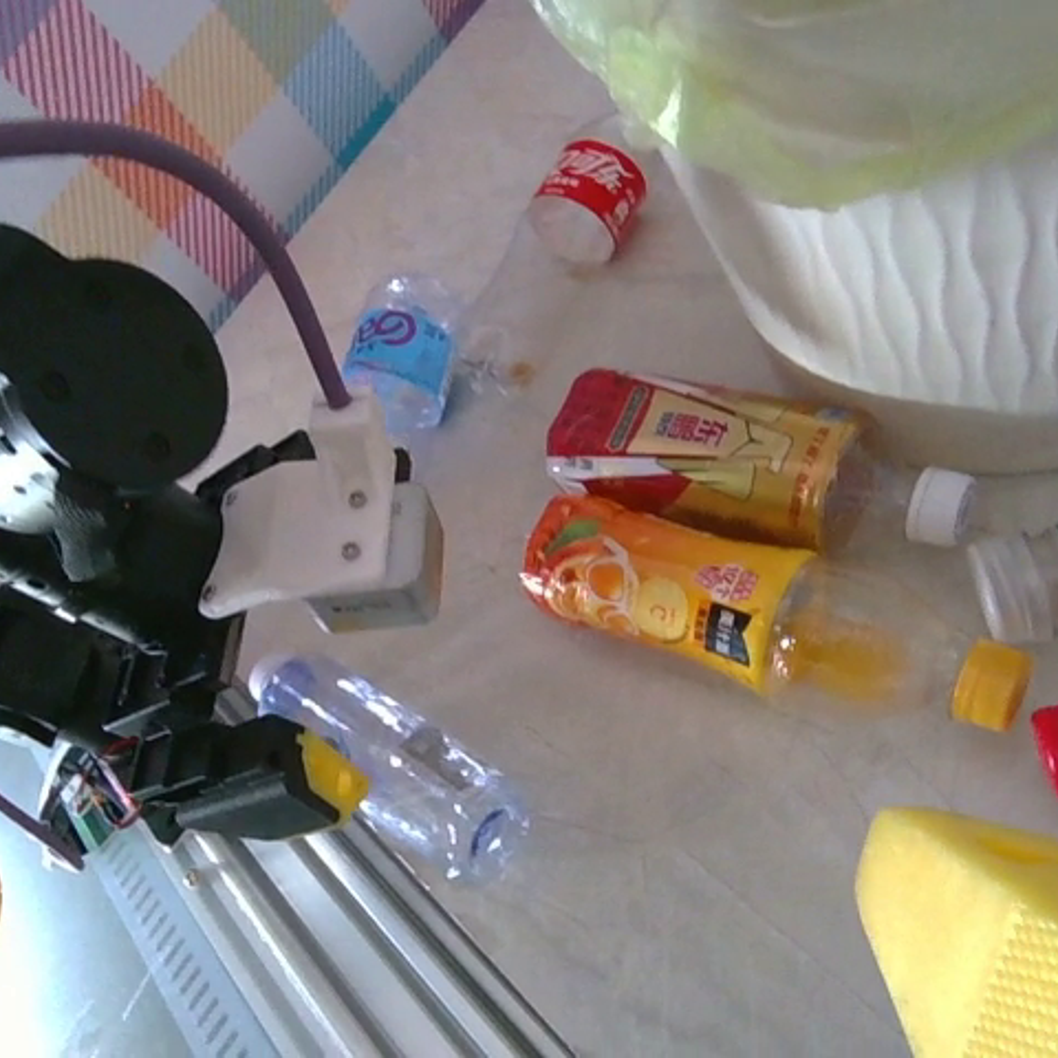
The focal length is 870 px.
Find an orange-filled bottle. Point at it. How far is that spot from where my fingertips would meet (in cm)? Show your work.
Where the fingertips would meet: at (424, 858), depth ≈ 9.3 cm
Orange-filled bottle: at (821, 633), depth ≈ 34.4 cm
Forward = object depth − fingertip depth = 34.4 − 9.3 = 25.1 cm
Right of the fingertips ≈ 16.2 cm
Down from the fingertips ≈ 0.5 cm
Total distance = √(forward² + right² + down²) = √(25.1² + 16.2² + 0.5²) = 29.9 cm
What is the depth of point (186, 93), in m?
0.75
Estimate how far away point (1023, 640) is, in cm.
31.4
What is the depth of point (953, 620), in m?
0.35
